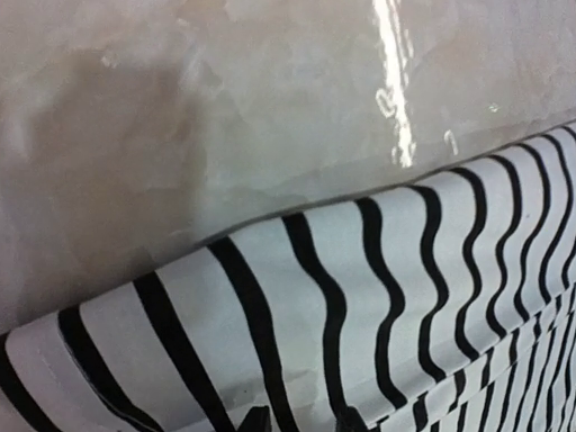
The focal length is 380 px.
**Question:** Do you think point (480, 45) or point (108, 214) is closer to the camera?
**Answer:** point (108, 214)

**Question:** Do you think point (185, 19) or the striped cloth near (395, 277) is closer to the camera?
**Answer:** point (185, 19)

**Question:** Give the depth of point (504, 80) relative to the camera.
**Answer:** 119 millimeters

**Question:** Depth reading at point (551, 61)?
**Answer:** 129 millimeters

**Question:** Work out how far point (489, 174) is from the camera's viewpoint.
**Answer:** 110 millimeters

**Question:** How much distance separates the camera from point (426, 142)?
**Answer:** 111 millimeters

